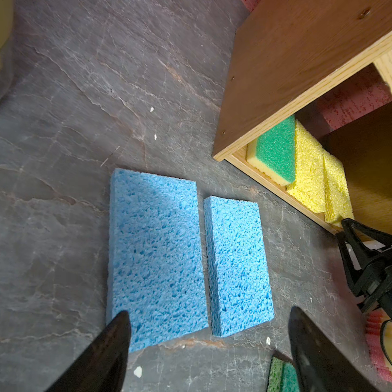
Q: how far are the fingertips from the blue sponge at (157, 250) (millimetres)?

89 millimetres

